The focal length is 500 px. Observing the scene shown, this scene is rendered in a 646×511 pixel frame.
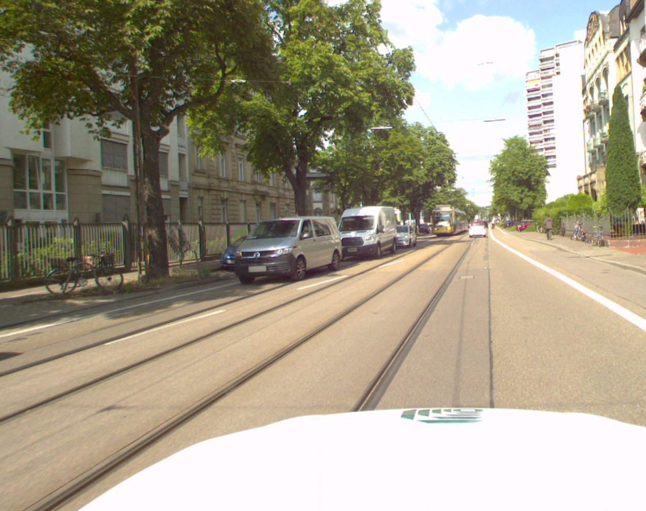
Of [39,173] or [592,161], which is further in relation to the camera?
[592,161]

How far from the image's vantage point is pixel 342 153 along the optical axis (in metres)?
39.6

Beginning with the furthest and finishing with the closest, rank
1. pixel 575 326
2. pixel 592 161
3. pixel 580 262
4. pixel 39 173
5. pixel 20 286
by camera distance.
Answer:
pixel 592 161 > pixel 39 173 > pixel 20 286 > pixel 580 262 > pixel 575 326

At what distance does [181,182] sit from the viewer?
36787 mm

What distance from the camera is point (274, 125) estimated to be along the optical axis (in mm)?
24914

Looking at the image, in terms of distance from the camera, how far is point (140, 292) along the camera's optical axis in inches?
632

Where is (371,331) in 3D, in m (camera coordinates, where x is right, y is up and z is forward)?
(0.74, -1.06, 7.19)

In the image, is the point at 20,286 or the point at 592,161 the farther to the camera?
the point at 592,161

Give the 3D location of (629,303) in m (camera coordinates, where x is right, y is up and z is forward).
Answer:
(5.25, -0.85, 7.80)

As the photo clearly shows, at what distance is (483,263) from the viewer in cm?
1678

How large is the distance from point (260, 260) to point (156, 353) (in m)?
8.08

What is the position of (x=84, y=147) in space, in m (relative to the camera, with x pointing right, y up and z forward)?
(-11.71, 5.55, 28.80)

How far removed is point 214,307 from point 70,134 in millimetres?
20582

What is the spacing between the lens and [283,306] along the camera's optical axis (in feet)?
34.2

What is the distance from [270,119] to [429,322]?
62.3 ft

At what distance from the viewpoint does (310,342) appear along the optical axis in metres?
6.96

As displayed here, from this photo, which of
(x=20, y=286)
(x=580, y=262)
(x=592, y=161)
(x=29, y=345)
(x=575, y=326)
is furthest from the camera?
(x=592, y=161)

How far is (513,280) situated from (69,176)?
80.1 ft

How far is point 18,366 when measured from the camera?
7241mm

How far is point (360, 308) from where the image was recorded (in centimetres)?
930

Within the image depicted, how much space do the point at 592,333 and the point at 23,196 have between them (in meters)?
27.0

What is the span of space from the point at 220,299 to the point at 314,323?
4.75m

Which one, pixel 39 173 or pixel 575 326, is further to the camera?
pixel 39 173
